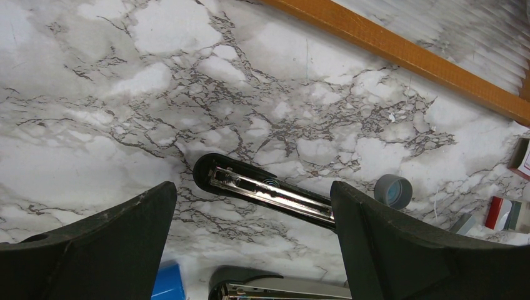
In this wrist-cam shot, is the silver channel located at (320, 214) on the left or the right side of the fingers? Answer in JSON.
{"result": "right"}
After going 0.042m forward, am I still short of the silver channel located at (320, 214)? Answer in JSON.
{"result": false}
